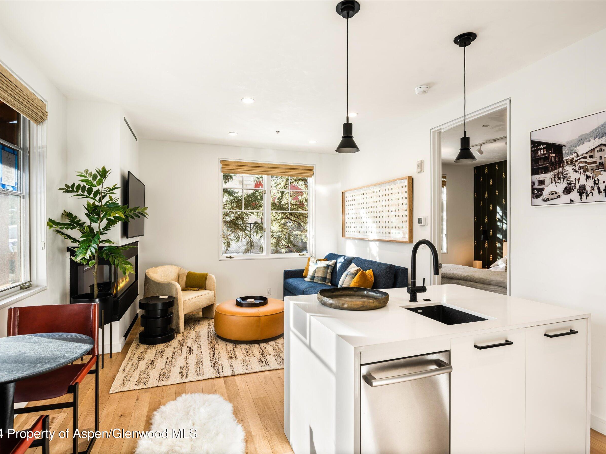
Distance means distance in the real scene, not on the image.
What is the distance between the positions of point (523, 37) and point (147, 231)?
4.62 meters

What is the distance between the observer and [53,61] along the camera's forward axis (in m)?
2.55

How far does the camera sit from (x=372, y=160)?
4754mm

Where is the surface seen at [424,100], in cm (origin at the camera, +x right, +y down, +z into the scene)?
(118, -123, 331)

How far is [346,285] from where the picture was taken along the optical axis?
3.97 m

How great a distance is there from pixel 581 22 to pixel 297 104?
2.21 m

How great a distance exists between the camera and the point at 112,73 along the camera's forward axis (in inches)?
108

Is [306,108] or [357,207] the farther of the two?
[357,207]

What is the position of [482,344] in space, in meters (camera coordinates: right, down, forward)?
(0.74, 0.49, 1.41)

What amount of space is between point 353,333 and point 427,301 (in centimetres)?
75

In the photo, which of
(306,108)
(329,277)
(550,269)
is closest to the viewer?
(550,269)

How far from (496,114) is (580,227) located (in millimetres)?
1936

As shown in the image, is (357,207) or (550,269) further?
(357,207)

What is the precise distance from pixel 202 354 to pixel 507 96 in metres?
3.57

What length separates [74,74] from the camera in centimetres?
277

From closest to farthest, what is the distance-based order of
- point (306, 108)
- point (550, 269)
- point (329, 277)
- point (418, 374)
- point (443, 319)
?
point (418, 374) < point (443, 319) < point (550, 269) < point (306, 108) < point (329, 277)

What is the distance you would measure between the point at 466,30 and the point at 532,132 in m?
0.94

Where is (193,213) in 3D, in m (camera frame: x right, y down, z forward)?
(-1.60, -0.20, 5.02)

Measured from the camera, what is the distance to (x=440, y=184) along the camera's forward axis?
361 centimetres

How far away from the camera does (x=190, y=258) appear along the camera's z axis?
16.4ft

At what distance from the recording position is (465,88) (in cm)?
305

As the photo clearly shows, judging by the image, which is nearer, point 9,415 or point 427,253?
point 9,415

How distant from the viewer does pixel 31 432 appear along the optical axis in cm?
120
